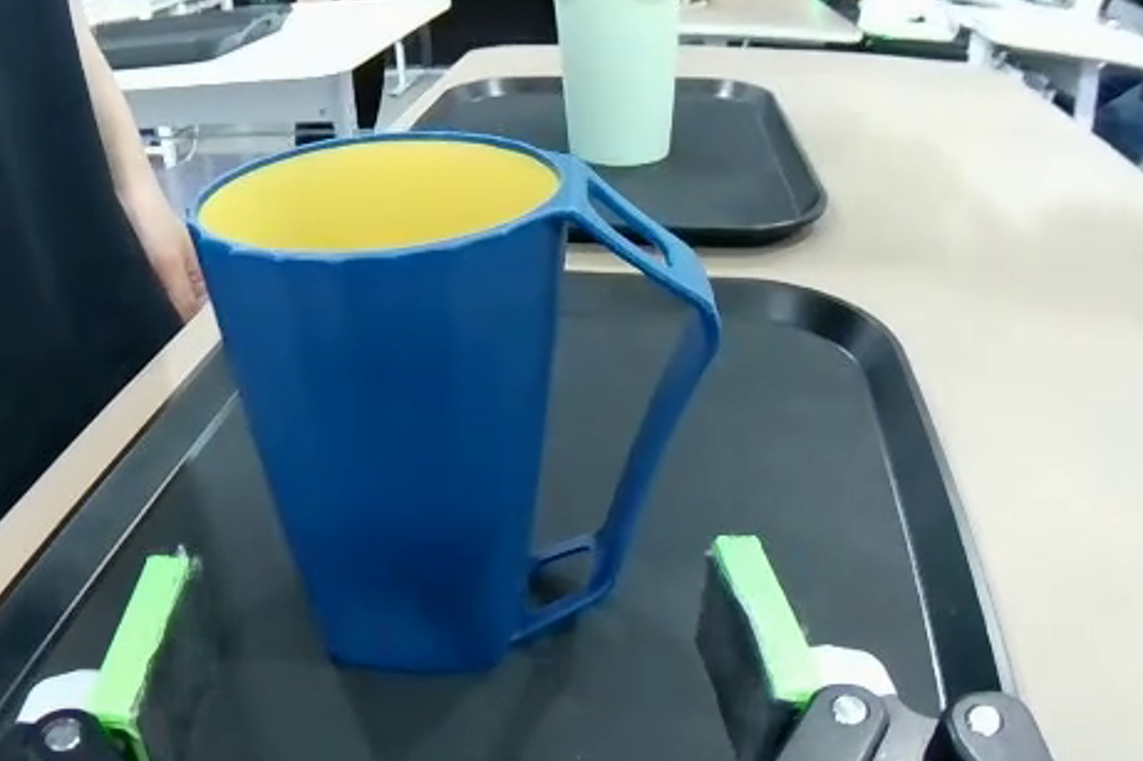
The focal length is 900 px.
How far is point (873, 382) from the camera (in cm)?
30.3
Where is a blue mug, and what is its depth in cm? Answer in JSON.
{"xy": [420, 397], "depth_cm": 16.3}
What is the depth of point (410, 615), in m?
0.194
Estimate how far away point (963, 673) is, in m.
0.183
